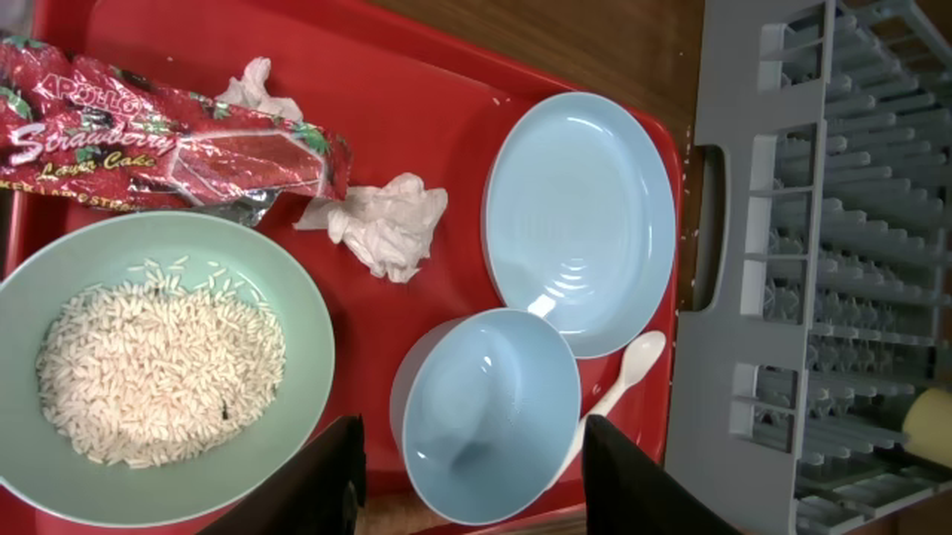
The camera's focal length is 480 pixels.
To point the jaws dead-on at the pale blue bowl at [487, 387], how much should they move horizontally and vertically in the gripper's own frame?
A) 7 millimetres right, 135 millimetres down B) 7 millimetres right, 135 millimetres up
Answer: A)
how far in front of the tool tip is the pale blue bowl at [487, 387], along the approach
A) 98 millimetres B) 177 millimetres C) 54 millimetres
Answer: B)
